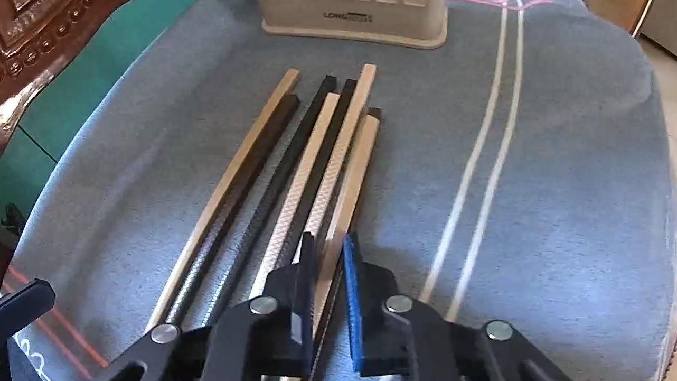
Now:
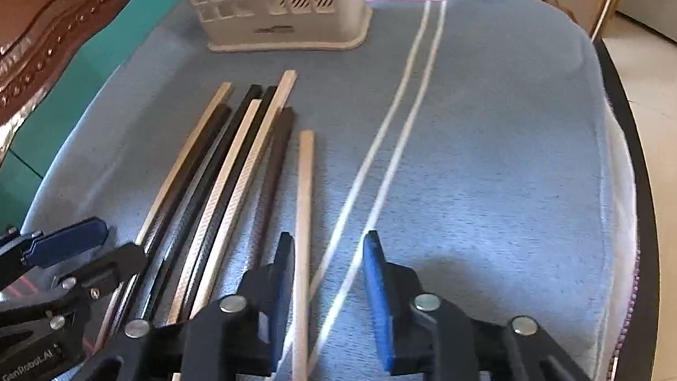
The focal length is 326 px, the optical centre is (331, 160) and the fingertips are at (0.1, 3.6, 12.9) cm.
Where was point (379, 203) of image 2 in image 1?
[481, 225]
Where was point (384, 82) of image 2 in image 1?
[472, 90]
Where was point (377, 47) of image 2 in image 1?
[459, 51]
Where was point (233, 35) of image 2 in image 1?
[296, 17]
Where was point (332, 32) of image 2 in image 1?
[416, 28]
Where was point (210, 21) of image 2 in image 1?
out of view
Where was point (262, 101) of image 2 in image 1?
[340, 95]
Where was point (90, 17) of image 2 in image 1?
out of view
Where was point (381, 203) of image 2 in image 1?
[483, 225]
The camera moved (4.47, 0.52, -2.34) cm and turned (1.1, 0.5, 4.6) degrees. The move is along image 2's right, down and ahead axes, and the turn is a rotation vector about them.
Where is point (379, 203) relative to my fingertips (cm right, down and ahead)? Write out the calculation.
In image 1: (481, 225)
Lens distortion: too large to triangulate
Estimated depth ~ 15.6 cm
Right of the camera = (x - centre x) * depth / focal length = (379 - 331) * 15.6 / 326 = 2.3 cm
Down from the camera = (y - centre y) * depth / focal length = (203 - 160) * 15.6 / 326 = 2.1 cm
From the fingertips = (right, down, depth) - fingertips = (2.3, 2.1, 15.6) - (0.1, 3.6, 12.9) = (2.2, -1.5, 2.7) cm
Between the fingers? no
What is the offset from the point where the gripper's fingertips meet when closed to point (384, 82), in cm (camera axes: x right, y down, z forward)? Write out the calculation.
In image 1: (472, 90)
Lens distortion: too large to triangulate
Estimated depth ~ 20.0 cm
Right of the camera ~ 3.3 cm
Down from the camera ~ -5.0 cm
From the fingertips = (right, down, depth) - fingertips = (3.3, -5.0, 20.0) - (0.1, 3.6, 12.9) = (3.2, -8.6, 7.1) cm
Between the fingers? no
